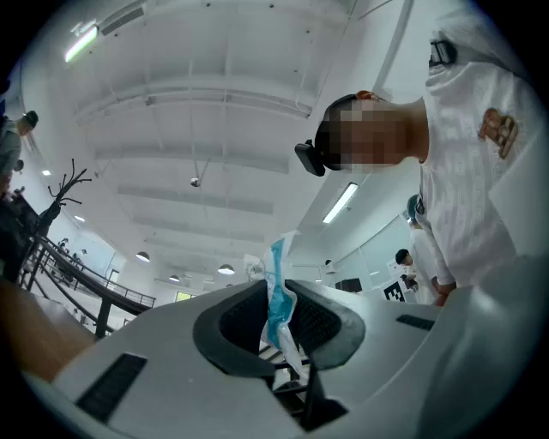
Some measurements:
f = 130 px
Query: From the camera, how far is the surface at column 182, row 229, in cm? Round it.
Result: 466 cm
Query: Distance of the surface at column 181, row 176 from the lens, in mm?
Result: 3100 mm
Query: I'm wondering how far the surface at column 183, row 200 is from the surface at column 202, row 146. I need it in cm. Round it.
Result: 212 cm
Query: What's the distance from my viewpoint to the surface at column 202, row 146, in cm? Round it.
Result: 252 cm
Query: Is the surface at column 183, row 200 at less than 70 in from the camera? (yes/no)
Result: no
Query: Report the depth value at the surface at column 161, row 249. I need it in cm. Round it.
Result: 530 cm
